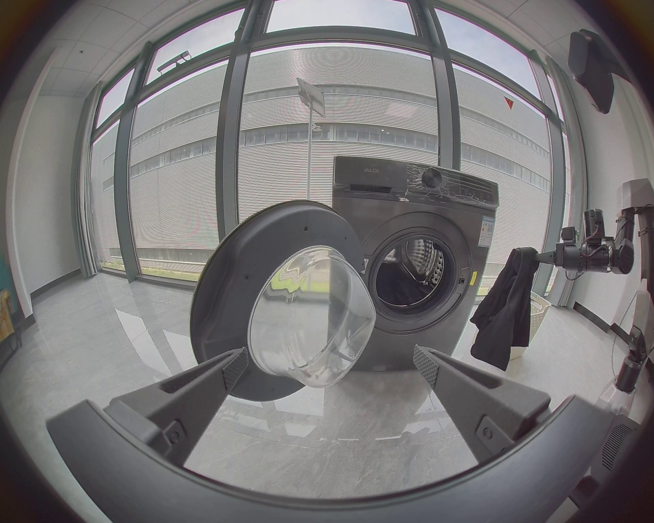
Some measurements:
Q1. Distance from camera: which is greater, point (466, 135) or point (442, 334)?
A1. point (466, 135)

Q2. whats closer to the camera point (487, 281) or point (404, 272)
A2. point (404, 272)

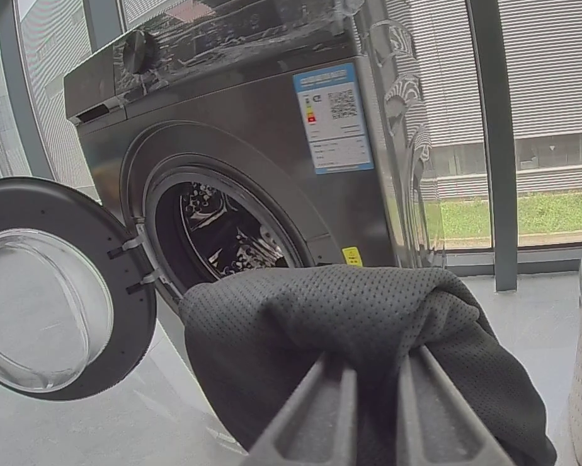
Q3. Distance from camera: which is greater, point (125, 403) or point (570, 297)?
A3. point (125, 403)

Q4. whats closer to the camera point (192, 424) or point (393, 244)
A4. point (393, 244)

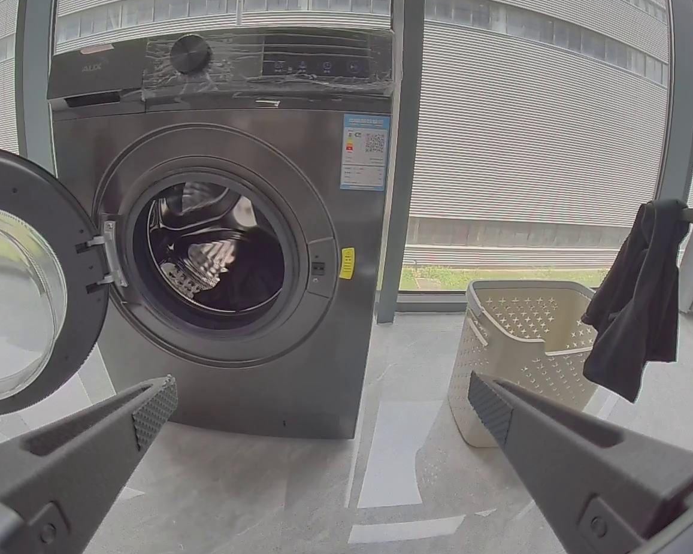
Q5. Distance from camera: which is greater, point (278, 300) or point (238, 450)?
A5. point (238, 450)

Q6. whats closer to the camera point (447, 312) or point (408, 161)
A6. point (408, 161)

